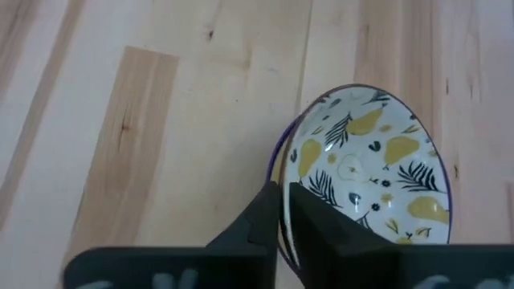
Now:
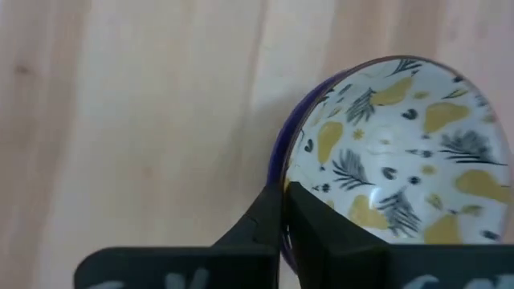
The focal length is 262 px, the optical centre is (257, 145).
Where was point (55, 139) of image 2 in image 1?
[146, 176]
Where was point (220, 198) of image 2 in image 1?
hidden
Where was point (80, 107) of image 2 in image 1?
[166, 151]
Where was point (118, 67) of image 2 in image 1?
[195, 120]
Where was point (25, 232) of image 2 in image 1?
hidden
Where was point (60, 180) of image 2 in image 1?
[147, 210]
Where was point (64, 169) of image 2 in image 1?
[151, 201]
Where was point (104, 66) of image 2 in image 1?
[185, 119]
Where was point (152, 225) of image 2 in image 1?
hidden
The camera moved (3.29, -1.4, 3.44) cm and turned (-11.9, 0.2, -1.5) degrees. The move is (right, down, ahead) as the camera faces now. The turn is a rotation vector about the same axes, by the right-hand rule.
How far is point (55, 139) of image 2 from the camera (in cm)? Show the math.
Same point in image 1: (146, 176)
Lens distortion: small
Without the rotation = (146, 176) rotated by (11.9, -0.2, 1.5) degrees = (145, 118)
Shift in x = 145 − 55 = 90 px
Pixels from centre = 145 − 257 = -112 px
Depth = (focal length × move right − pixels from centre × move ahead) / shift = (262 × 3.29 − (-112) × 3.44) / 90 = (861.98 − (-385.28)) / 90 = 1247.26 / 90 = 13.9 cm
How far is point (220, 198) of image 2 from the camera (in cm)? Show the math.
Same point in image 1: hidden, so can't triangulate
Estimated depth ≈ 15.5 cm
